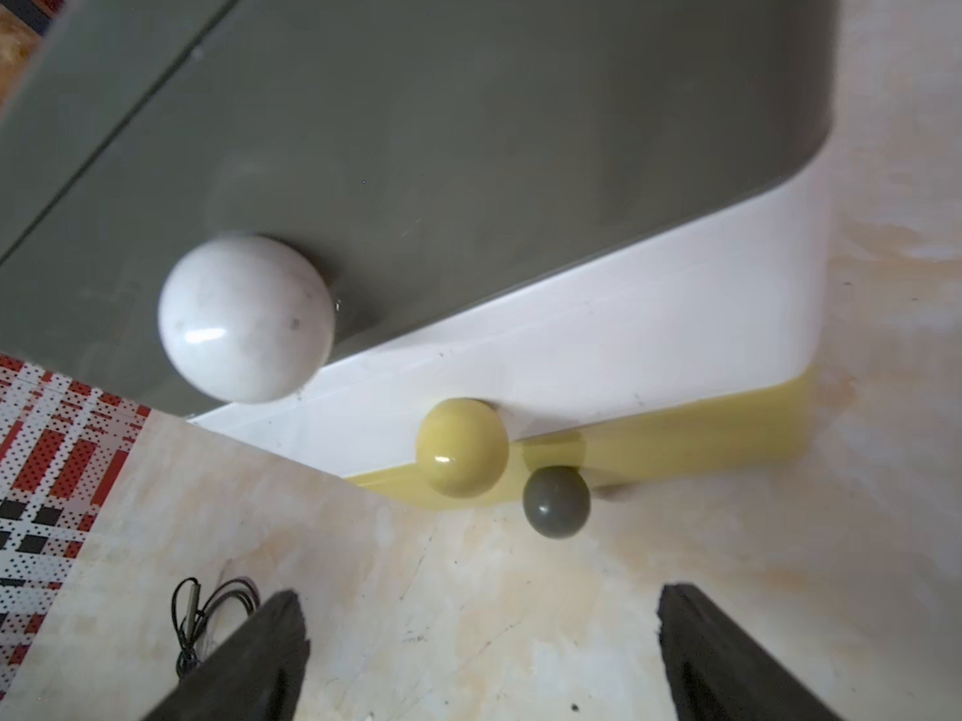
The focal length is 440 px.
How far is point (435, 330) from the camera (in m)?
0.104
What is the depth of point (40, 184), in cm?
7.5
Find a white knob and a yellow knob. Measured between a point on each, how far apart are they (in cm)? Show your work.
White knob: at (247, 313), depth ≈ 7.2 cm
Yellow knob: at (463, 440), depth ≈ 12.3 cm
Offset across the image ≈ 4.4 cm
Depth offset = 12.3 - 7.2 = 5.1 cm
Total distance = sqrt(offset across the image^2 + depth offset^2) = sqrt(4.4^2 + 5.1^2) = 6.7 cm
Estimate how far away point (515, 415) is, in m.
0.143
